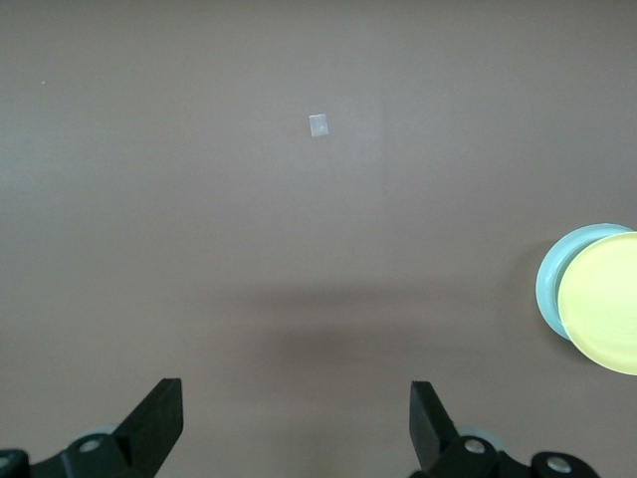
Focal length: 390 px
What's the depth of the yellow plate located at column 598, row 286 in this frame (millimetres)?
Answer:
454 millimetres
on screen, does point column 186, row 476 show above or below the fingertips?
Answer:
below
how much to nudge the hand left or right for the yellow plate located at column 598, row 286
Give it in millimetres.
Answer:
right 339 millimetres
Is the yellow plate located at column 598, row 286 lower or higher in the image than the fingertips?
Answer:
higher
